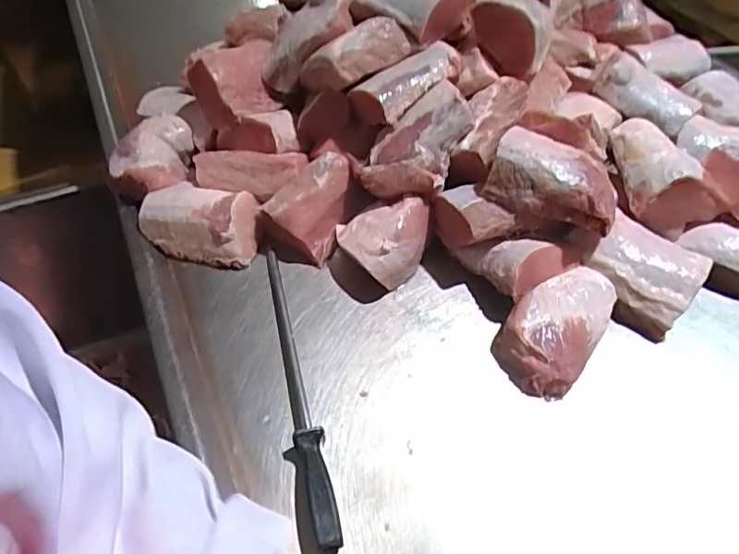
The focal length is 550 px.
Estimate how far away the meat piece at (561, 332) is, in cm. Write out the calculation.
Opposite edges: (590, 268), (520, 389)
True size: about 17.9 cm
Size in pixels = sqrt((590 - 520)^2 + (389 - 268)^2) = 140 px
Depth = focal length * true size / size in pixels = 550 * 17.9 / 140 = 70.3 cm
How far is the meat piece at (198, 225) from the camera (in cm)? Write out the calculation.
Opposite edges: (138, 214), (257, 233)
True size: about 17.4 cm
Size in pixels = sqrt((257 - 138)^2 + (233 - 214)^2) = 121 px
Depth = focal length * true size / size in pixels = 550 * 17.4 / 121 = 79.1 cm
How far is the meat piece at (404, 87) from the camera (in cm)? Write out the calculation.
Opposite edges: (357, 115), (459, 54)
True size: about 17.1 cm
Size in pixels = sqrt((459 - 357)^2 + (115 - 54)^2) = 119 px
Depth = focal length * true size / size in pixels = 550 * 17.1 / 119 = 79.0 cm
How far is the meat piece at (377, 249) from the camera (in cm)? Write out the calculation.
Opposite edges: (391, 203), (391, 290)
True size: about 12.2 cm
Size in pixels = 290 - 203 = 87 px
Depth = focal length * true size / size in pixels = 550 * 12.2 / 87 = 77.1 cm
